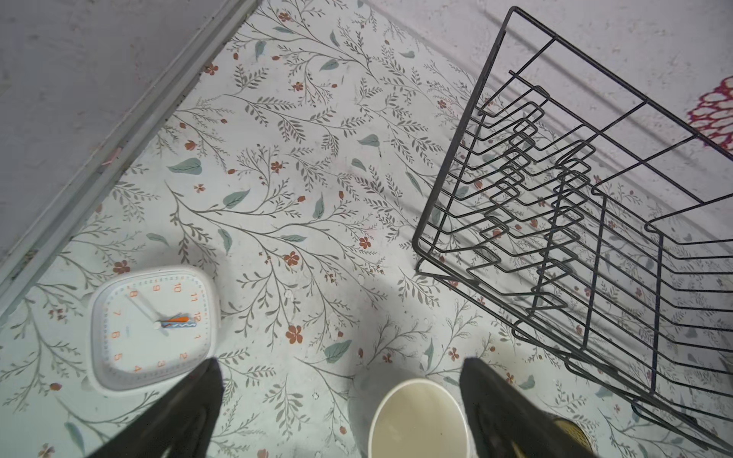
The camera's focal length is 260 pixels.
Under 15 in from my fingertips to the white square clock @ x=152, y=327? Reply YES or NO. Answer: YES
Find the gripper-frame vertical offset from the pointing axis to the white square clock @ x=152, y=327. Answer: down by 3.0 in
